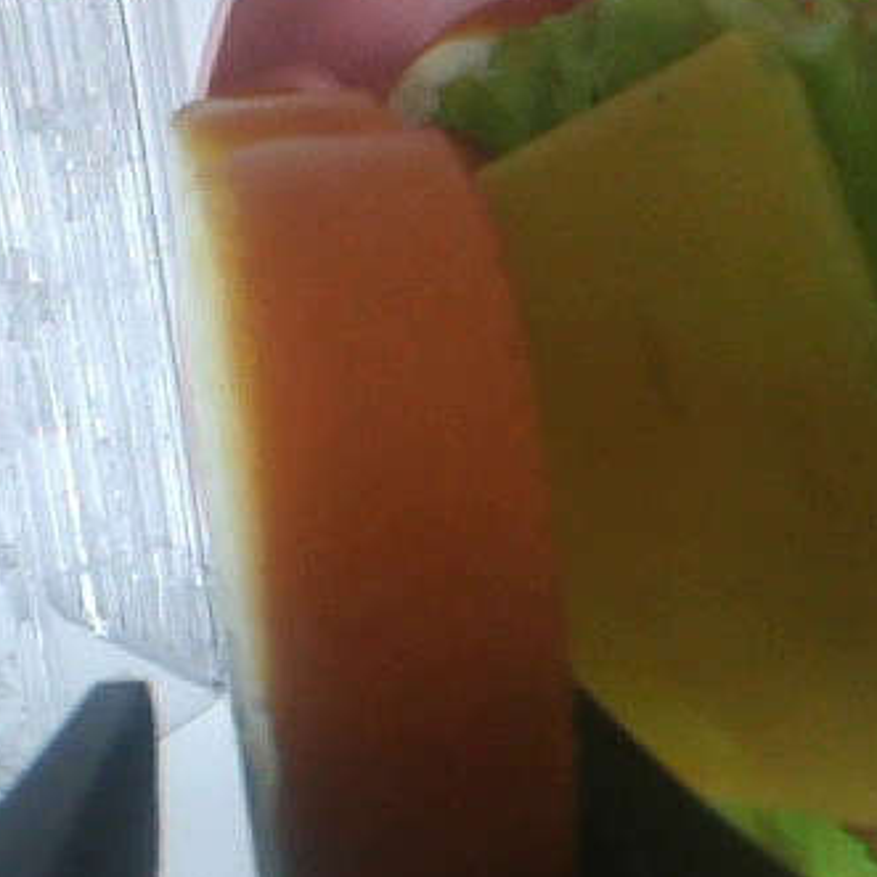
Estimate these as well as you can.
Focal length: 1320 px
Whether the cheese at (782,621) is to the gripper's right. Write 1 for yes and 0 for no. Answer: 1
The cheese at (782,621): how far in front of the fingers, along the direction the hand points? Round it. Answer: The cheese at (782,621): 2 cm.
